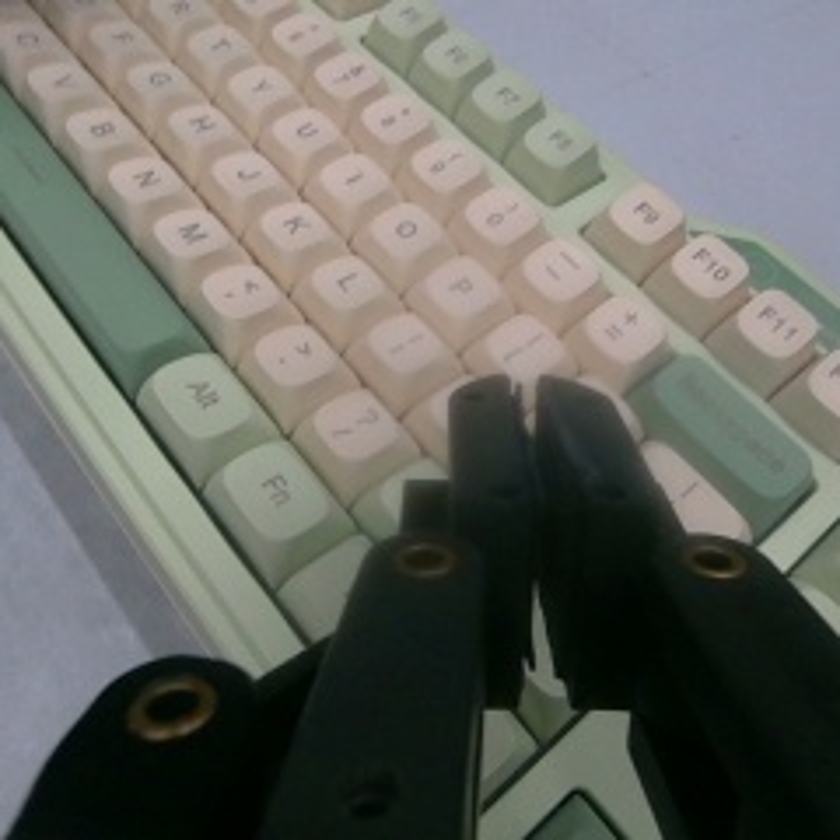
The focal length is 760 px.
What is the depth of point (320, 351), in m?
0.145
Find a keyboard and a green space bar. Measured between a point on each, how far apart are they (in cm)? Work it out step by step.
Keyboard: pixel (278, 218), depth ≈ 16.2 cm
Green space bar: pixel (138, 334), depth ≈ 14.2 cm
Difference in the image plane ≈ 3.4 cm
Depth difference = 16.2 - 14.2 = 2.0 cm
Distance = √(difference in the image plane² + depth difference²) = √(3.4² + 2.0²) = 3.9 cm
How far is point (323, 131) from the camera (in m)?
0.177
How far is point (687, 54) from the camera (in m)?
0.286
